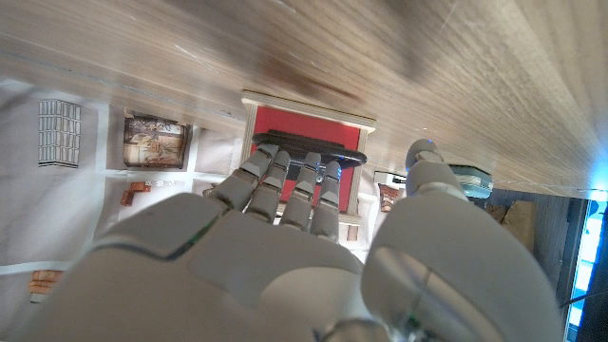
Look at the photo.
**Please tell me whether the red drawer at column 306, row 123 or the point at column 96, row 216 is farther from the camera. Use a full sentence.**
In terms of distance to the camera, between the red drawer at column 306, row 123 and the point at column 96, row 216 the larger belongs to the point at column 96, row 216.

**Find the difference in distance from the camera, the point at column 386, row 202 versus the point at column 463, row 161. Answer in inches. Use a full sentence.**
The depth gap between the point at column 463, row 161 and the farther point at column 386, row 202 is 21.5 in.

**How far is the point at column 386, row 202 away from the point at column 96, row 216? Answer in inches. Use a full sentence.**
As the crow flies, the point at column 386, row 202 to the point at column 96, row 216 is 36.9 in.

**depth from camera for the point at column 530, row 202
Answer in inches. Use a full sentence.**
From the viewpoint of this photo, the point at column 530, row 202 is 53.7 in away.

